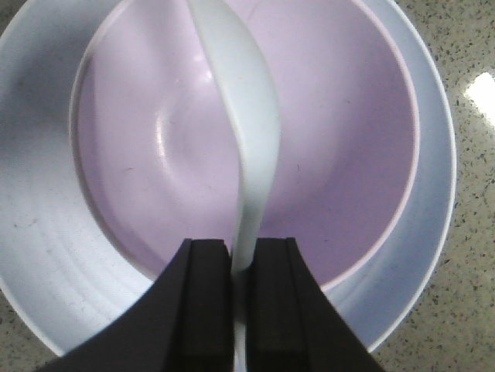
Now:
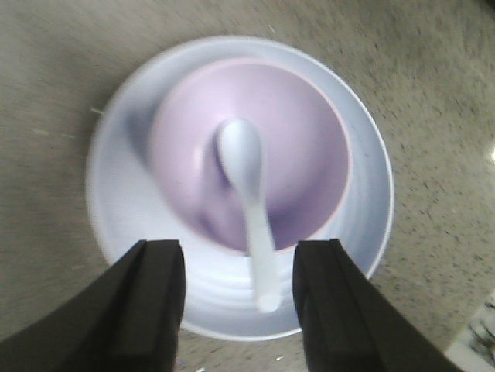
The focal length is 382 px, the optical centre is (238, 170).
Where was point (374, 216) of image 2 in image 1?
[424, 211]
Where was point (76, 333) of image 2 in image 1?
on the gripper
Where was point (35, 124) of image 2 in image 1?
out of view
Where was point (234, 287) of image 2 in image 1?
hidden
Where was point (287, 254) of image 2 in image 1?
hidden
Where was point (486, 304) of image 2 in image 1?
out of view
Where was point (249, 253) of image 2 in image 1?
hidden
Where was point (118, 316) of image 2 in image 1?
on the gripper
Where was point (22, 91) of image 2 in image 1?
out of view
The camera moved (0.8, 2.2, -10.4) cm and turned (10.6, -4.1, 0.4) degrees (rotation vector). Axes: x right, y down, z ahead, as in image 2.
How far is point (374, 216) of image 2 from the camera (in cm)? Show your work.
Same point in image 1: (424, 211)
Lens distortion: small
Without the rotation = (424, 211) rotated by (-10.6, 4.1, -0.4) degrees = (468, 286)
Disparity in x = 468 - 374 = 94 px
Pixels from centre = 468 - 238 = 230 px
Depth = (focal length * move right - pixels from centre * move ahead) / disparity = (382 * 0.8 - 230 * (-10.4)) / 94 = (305.6 - (-2392)) / 94 = 2697.6 / 94 = 28.7 cm
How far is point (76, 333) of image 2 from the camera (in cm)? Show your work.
Same point in image 1: it moves with the camera, so can't triangulate
Depth ~ 6.7 cm
